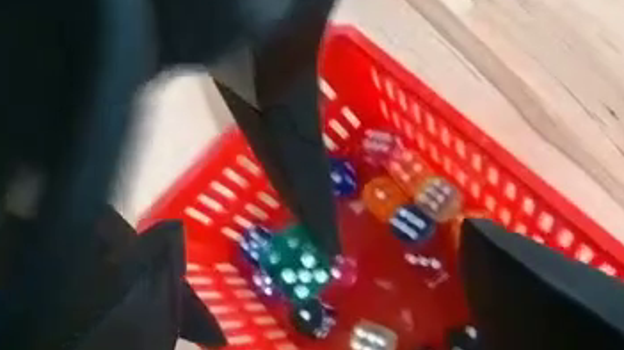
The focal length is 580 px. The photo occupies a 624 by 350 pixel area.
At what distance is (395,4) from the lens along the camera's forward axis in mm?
272

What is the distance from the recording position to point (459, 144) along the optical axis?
0.639ft

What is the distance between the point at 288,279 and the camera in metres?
0.238

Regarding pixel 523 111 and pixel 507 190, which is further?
pixel 523 111

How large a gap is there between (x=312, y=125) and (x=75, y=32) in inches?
3.41

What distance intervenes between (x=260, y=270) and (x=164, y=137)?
99 mm

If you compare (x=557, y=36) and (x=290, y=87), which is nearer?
(x=290, y=87)

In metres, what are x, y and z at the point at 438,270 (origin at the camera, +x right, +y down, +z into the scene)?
(0.047, 0.036, 0.223)

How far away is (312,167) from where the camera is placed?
0.133m

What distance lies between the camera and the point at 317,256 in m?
0.238

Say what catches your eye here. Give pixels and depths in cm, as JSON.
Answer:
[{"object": "green die", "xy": [299, 258], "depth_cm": 23.9}]

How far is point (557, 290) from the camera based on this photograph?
0.078 metres

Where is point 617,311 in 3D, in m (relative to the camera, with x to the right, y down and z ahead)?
(0.036, 0.016, 0.071)

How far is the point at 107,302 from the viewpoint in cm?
7.2

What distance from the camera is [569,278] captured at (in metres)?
0.081

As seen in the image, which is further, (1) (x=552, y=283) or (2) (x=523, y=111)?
(2) (x=523, y=111)

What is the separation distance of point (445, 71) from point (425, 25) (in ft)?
0.084

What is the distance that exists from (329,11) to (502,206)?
4.80 inches
